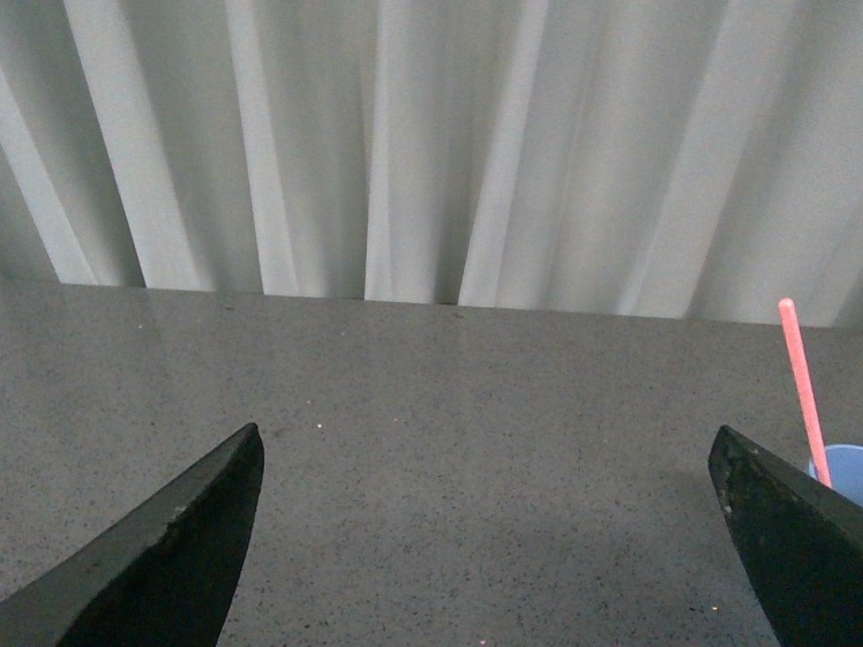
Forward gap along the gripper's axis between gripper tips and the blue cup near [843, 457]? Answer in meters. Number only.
0.173

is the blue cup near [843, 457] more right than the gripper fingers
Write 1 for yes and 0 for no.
1

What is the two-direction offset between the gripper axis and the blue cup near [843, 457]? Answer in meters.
right: 0.251, then down: 0.167

